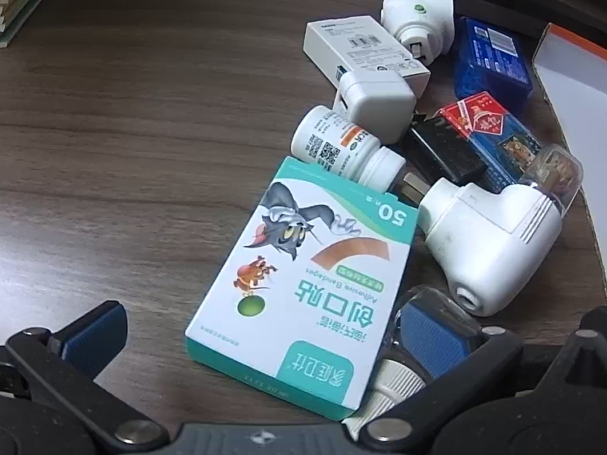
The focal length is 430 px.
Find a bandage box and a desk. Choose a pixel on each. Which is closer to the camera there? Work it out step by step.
Bandage box: pixel (301, 284), depth: about 16.7 cm
Desk: pixel (67, 159), depth: about 23.2 cm
Comparison: 16.7 < 23.2
Closer to the camera: bandage box
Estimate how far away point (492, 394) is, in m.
0.076
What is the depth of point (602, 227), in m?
0.238
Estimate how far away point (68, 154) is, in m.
0.234
